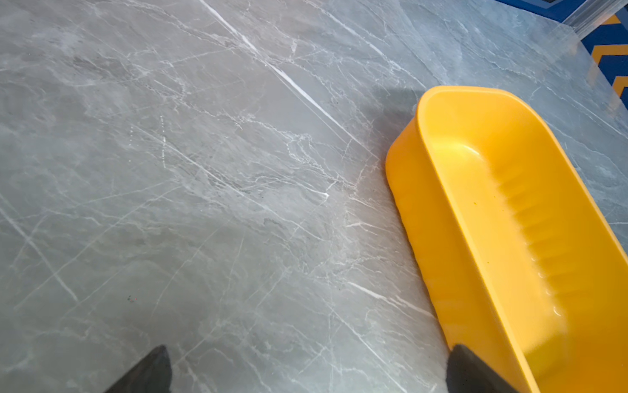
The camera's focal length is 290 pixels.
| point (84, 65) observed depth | 0.205m |
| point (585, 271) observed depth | 0.250m |
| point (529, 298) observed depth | 0.265m |
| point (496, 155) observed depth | 0.304m |
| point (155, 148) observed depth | 0.199m |
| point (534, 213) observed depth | 0.280m |
